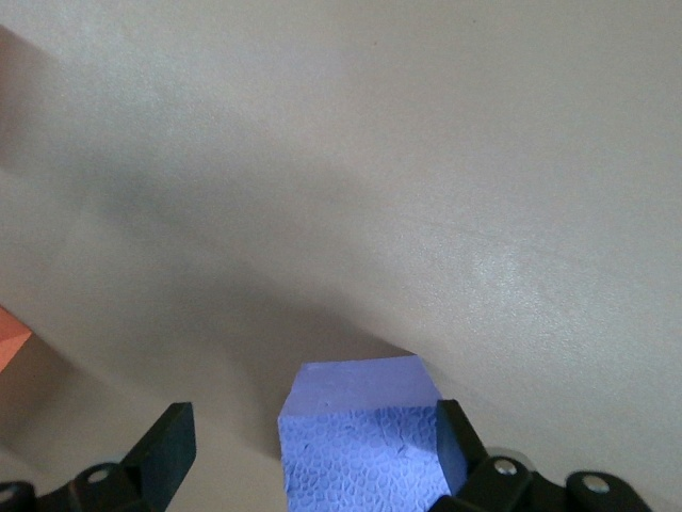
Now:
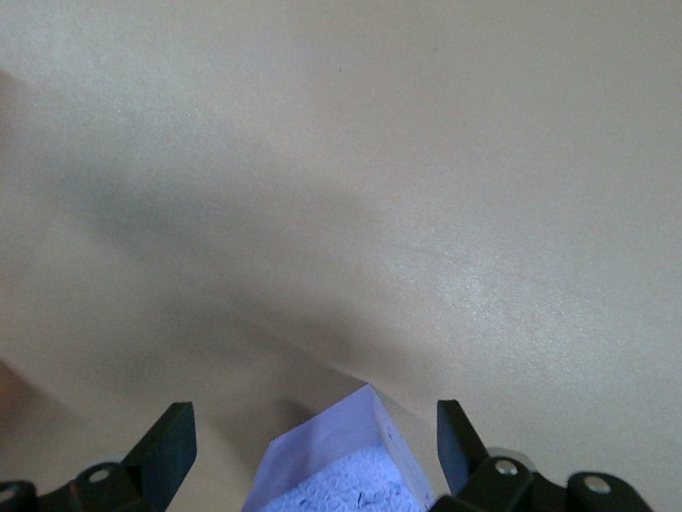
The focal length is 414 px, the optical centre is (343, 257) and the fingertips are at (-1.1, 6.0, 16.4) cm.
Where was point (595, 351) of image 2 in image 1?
[630, 330]
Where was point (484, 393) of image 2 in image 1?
[516, 371]
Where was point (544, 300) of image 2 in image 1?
[579, 279]
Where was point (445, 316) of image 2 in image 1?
[479, 294]
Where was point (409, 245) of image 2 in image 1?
[444, 223]
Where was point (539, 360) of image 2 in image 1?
[573, 339]
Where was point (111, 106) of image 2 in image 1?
[143, 80]
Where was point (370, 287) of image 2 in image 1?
[403, 265]
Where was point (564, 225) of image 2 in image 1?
[602, 203]
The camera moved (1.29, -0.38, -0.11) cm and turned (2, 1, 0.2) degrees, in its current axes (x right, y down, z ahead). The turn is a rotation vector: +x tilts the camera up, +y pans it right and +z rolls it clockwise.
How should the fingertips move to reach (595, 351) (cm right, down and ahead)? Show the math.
Match in image 1: (630, 330)
Lens distortion: small
With the camera's turn undone = (630, 330) rotated by (-2, -1, -0.2) degrees = (622, 343)
Parallax in x = 622 - 595 = 27 px
Pixels from centre = 622 - 343 = 279 px
Depth = (focal length * move right - pixels from centre * move ahead) / parallax = (414 * 1.29 - 279 * (-0.11)) / 27 = (534.06 - (-30.69)) / 27 = 564.75 / 27 = 20.9 cm
Right of the camera: about 12.9 cm
Down from the camera: about 4.8 cm
Offset = (right, down, depth) - fingertips = (12.9, 4.8, 20.9) - (-1.1, 6.0, 16.4) = (14.0, -1.2, 4.5) cm
Between the fingers? no
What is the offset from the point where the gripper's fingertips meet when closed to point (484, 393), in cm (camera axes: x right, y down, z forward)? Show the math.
Match in image 1: (516, 371)
Lens distortion: small
With the camera's turn undone = (516, 371) rotated by (-2, -1, -0.2) degrees = (510, 385)
Parallax in x = 510 - 484 = 26 px
Pixels from centre = 510 - 343 = 167 px
Depth = (focal length * move right - pixels from centre * move ahead) / parallax = (414 * 1.29 - 167 * (-0.11)) / 26 = (534.06 - (-18.37)) / 26 = 552.43 / 26 = 21.2 cm
Right of the camera = (x - centre x) * depth / focal length = (484 - 343) * 21.2 / 414 = 7.2 cm
Down from the camera = (y - centre y) * depth / focal length = (393 - 257) * 21.2 / 414 = 7.0 cm
Offset = (right, down, depth) - fingertips = (7.2, 7.0, 21.2) - (-1.1, 6.0, 16.4) = (8.3, 1.0, 4.8) cm
Between the fingers? no
